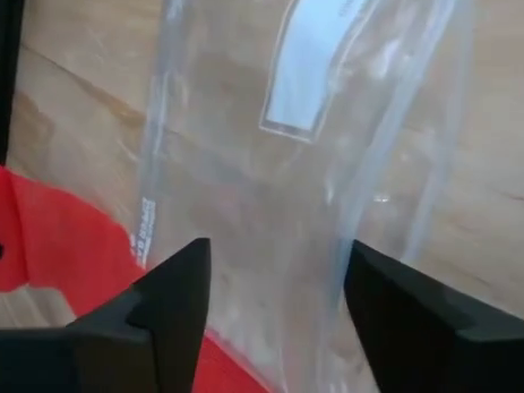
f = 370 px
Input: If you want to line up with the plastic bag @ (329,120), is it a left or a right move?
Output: Should be right.
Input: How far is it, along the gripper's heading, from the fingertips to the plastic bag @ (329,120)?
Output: Something like 5 centimeters.
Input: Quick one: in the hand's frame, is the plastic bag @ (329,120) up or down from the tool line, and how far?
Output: I'd say 3 centimeters up.
